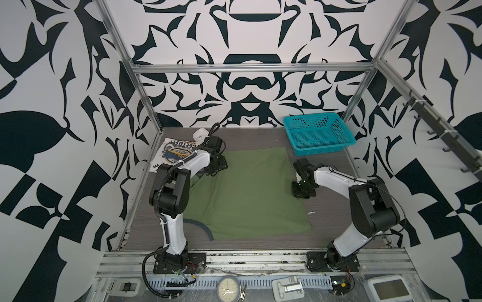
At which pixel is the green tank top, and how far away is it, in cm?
(256, 194), 94.5 cm
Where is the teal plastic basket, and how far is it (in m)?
(323, 132), 1.217 m
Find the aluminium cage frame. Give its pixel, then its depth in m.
(138, 69), 0.953 m
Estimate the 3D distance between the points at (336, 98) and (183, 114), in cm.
93.5
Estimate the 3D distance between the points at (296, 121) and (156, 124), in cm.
88.9
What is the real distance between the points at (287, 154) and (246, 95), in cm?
41.5
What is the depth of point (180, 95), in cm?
109.4
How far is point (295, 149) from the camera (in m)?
1.00
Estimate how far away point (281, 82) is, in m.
1.04
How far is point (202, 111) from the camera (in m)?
1.18
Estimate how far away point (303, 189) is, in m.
0.80
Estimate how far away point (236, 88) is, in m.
1.07
